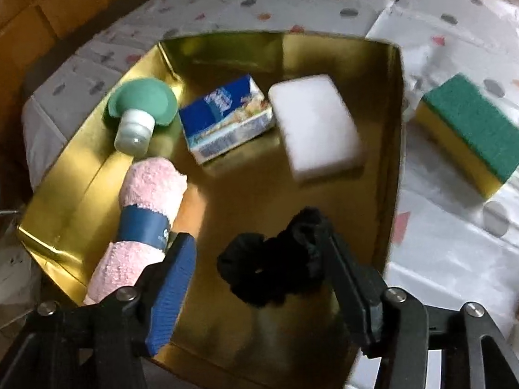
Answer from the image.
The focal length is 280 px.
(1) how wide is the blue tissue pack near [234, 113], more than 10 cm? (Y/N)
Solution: N
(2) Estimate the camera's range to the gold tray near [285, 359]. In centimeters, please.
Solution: approximately 14.6 cm
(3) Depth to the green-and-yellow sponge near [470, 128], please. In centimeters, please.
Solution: approximately 17.9 cm
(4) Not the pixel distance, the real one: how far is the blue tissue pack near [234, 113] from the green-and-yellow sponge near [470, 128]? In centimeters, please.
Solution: approximately 19.5 cm
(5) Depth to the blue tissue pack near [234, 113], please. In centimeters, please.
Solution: approximately 22.9 cm
